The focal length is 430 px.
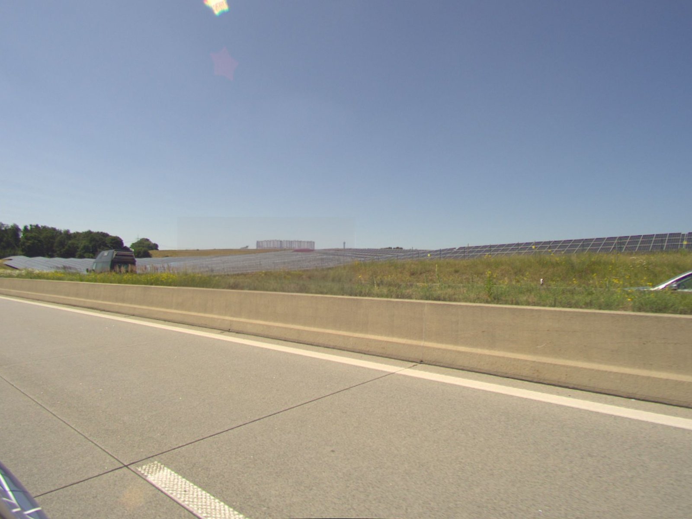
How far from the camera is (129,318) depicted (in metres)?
12.3

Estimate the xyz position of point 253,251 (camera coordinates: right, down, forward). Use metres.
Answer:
(-6.65, -0.52, 30.90)

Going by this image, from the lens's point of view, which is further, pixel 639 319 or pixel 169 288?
pixel 169 288

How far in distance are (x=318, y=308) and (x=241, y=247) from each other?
24898mm

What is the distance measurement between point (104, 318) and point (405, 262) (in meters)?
28.0

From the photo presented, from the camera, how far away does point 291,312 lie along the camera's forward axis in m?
8.40

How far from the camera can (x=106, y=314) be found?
13734 millimetres

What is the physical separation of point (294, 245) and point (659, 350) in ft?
80.4

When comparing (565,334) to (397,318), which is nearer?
(565,334)

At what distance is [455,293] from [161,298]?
8076mm

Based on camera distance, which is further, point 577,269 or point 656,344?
point 577,269

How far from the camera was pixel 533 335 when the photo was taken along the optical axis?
5.46 m

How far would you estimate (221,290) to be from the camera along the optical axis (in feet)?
33.5

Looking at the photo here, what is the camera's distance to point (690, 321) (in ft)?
14.9

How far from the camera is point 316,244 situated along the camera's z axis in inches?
1056

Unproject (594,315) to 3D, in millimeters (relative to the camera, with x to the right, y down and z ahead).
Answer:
(2907, 629, 5084)

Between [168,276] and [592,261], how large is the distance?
83.7 feet

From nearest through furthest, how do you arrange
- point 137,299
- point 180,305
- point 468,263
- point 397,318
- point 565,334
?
point 565,334
point 397,318
point 180,305
point 137,299
point 468,263

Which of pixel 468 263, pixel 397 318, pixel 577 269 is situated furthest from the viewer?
pixel 468 263

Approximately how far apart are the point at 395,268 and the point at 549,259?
12527 millimetres

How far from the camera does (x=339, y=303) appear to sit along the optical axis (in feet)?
25.3

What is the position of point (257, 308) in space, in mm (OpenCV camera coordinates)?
(-1856, 1002, 9082)

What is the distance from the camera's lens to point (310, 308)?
8103 millimetres
